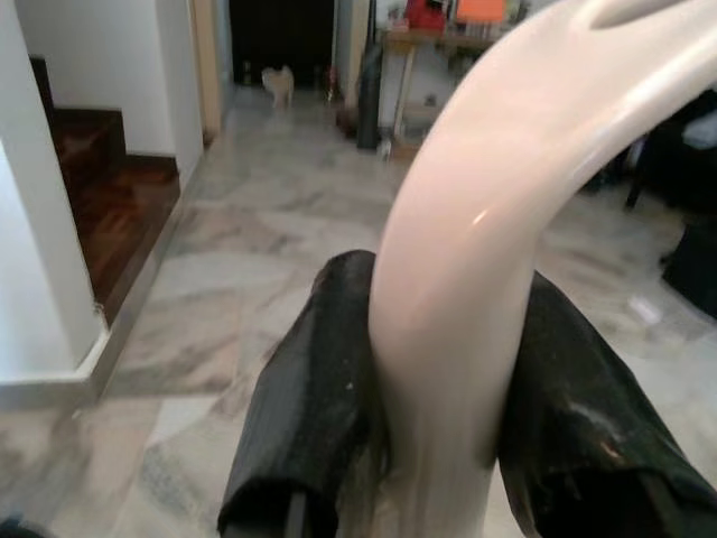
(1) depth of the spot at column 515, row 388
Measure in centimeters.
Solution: around 6.3 cm
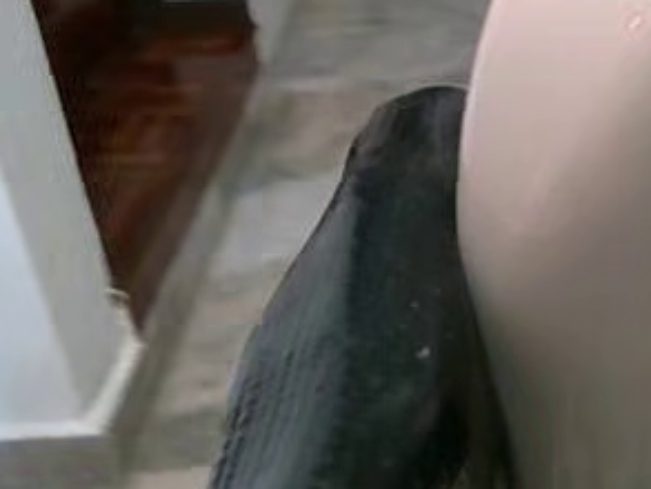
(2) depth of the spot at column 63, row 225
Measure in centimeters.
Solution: around 103.8 cm
